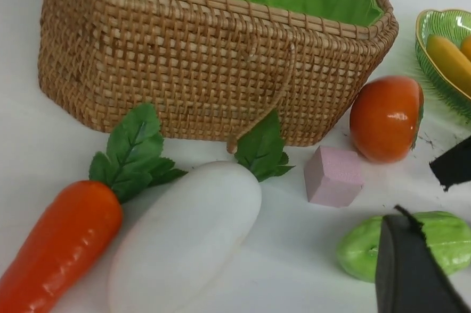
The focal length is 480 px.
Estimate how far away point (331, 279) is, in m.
0.347
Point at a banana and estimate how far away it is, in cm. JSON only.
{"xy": [455, 66], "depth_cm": 55.5}
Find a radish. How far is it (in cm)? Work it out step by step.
Location: (185, 237)
Opposite edges: (147, 211), (216, 275)
Span in the image = sqrt((216 - 147)^2 + (275 - 211)^2) = 94 px
Actual span ≈ 5.6 cm
Depth = focal length * actual span / span in the image = 480 * 5.6 / 94 = 28.6 cm
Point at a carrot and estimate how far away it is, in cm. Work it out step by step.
Location: (76, 228)
Opposite edges: (54, 199), (105, 249)
Span in the image = sqrt((105 - 54)^2 + (249 - 199)^2) = 71 px
Actual span ≈ 4.0 cm
Depth = focal length * actual span / span in the image = 480 * 4.0 / 71 = 27.0 cm
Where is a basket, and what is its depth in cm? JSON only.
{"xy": [192, 50], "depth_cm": 32.2}
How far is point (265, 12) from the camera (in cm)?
32.5
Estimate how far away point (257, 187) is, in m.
0.334
